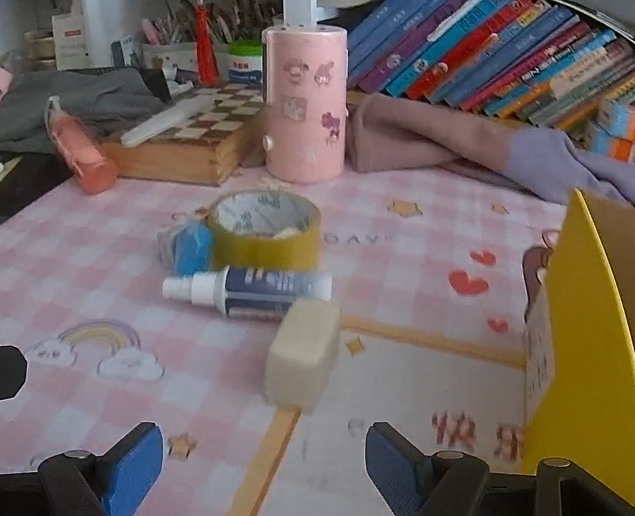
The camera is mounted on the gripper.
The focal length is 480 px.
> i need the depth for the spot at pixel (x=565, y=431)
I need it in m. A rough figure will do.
Approximately 0.19 metres.
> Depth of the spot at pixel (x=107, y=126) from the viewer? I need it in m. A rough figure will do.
Estimated at 0.56 metres.
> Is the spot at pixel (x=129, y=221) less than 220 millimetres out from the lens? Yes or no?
no
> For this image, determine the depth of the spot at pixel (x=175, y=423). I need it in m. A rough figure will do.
Somewhere near 0.26 metres.
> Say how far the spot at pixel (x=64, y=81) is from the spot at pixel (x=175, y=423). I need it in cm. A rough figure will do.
62 centimetres or so.
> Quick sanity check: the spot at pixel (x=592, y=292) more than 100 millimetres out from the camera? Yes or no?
yes
